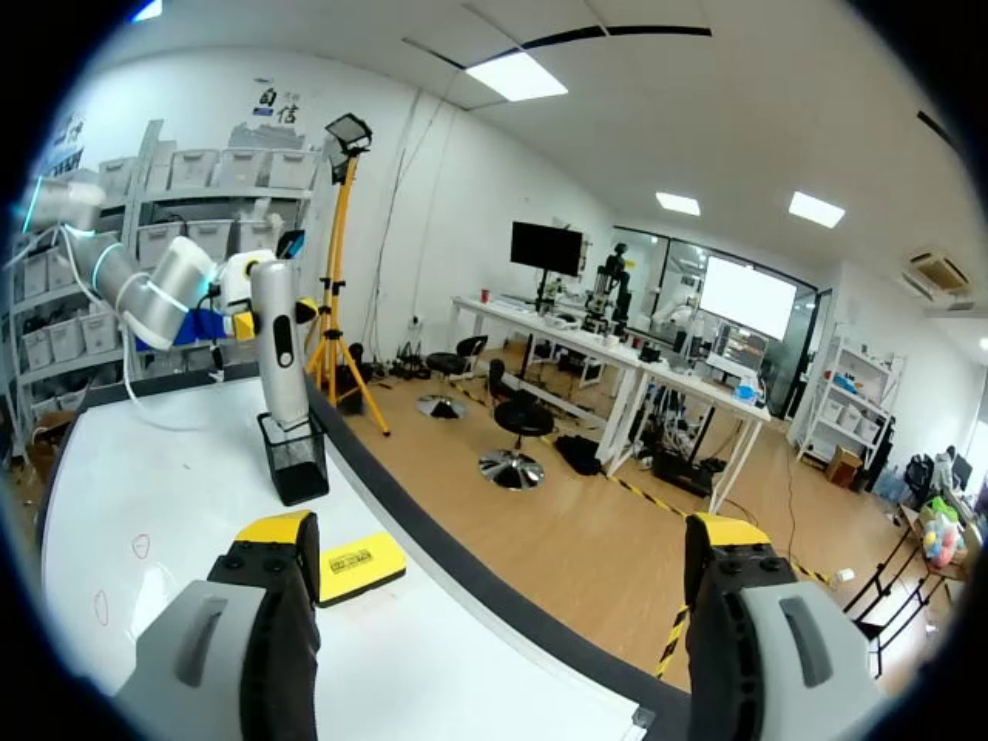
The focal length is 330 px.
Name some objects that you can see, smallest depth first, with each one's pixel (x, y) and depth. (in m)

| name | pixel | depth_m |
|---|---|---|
| yellow whiteboard eraser | [374, 561] | 0.268 |
| black mesh pen holder | [295, 457] | 0.322 |
| gray storage bin | [290, 169] | 1.241 |
| white desk | [752, 417] | 1.255 |
| black stool | [519, 414] | 1.667 |
| white desk | [624, 358] | 1.718 |
| black stool | [440, 405] | 2.315 |
| black monitor | [558, 250] | 2.346 |

